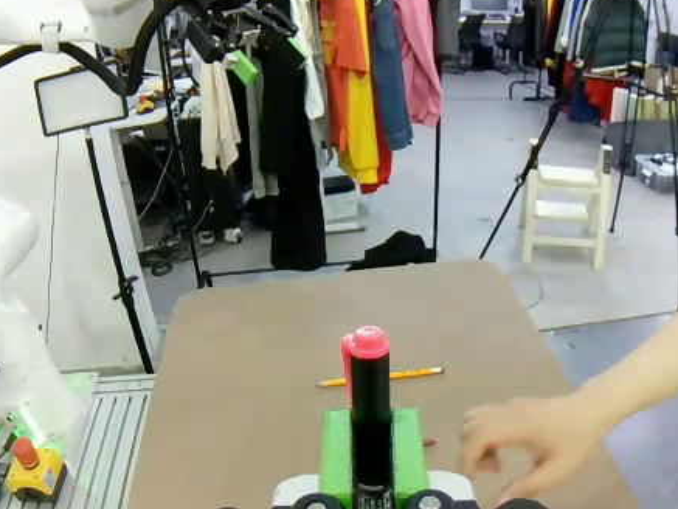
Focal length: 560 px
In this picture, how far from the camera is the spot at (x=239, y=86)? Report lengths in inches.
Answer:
76.3 in.
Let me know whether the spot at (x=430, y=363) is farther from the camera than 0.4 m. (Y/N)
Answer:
Y.
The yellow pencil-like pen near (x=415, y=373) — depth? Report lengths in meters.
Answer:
Estimated at 0.786 m.
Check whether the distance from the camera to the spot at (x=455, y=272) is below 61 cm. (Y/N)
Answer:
N.
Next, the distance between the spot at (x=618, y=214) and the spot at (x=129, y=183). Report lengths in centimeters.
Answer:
Close to 300.4 cm.
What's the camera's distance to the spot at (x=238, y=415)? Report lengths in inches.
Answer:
Somewhere near 29.2 in.
